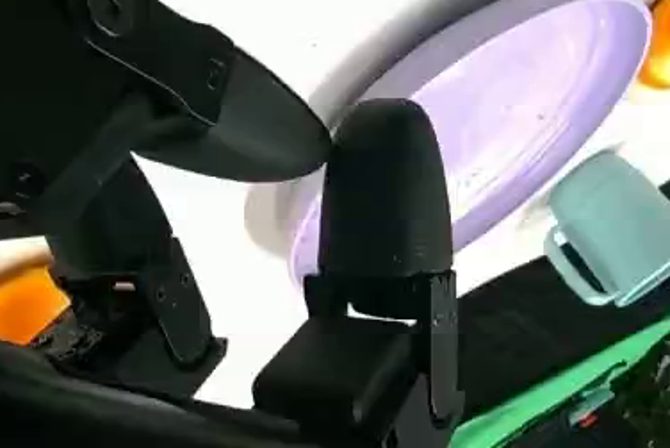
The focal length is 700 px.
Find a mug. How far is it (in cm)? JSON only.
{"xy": [624, 227], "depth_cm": 49.0}
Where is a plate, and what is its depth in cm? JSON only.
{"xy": [519, 99], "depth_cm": 34.5}
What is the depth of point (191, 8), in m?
0.19
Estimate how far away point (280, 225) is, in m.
0.32
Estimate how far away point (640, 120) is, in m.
0.50
